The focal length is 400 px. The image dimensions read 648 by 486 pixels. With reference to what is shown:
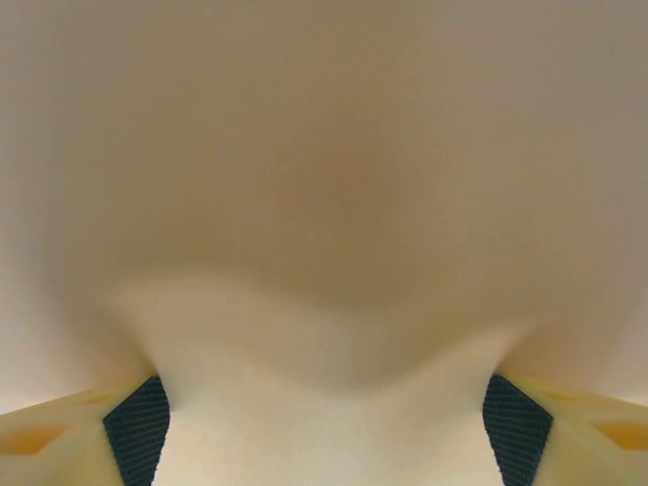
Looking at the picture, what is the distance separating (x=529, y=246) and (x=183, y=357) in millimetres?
73

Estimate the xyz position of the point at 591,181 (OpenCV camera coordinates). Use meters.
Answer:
(0.045, -0.010, 0.065)

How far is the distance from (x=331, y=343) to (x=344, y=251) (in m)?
0.02

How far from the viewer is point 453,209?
6.8 cm

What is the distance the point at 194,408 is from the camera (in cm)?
9.4

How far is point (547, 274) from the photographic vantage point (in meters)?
0.07

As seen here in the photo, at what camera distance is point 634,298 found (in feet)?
0.25

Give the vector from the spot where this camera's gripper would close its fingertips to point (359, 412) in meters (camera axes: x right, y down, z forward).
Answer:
(0.008, 0.005, 0.002)

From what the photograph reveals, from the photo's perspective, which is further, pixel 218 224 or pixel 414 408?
pixel 414 408

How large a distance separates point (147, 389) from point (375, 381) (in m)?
0.05

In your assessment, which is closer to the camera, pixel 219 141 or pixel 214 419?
pixel 219 141

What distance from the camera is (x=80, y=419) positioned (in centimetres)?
6.9

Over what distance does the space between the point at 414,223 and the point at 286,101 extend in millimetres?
30

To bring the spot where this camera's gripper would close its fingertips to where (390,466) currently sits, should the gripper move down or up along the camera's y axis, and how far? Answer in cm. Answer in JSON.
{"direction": "down", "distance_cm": 2.4}

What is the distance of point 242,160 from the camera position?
0.210 feet

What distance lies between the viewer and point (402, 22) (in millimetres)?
54

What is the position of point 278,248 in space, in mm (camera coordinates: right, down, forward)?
(-7, 1, 72)

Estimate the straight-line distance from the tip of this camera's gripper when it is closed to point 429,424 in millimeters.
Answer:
27

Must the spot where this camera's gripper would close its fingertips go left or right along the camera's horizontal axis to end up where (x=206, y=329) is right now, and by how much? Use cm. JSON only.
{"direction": "left", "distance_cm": 2.5}

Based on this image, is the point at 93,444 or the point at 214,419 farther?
the point at 214,419

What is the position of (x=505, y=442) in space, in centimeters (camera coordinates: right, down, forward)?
(3.9, 4.2, 8.3)

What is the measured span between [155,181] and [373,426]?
0.07m

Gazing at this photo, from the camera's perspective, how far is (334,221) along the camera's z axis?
6.9cm

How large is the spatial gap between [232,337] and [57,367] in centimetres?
4.1

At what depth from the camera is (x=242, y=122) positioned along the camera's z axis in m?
0.06
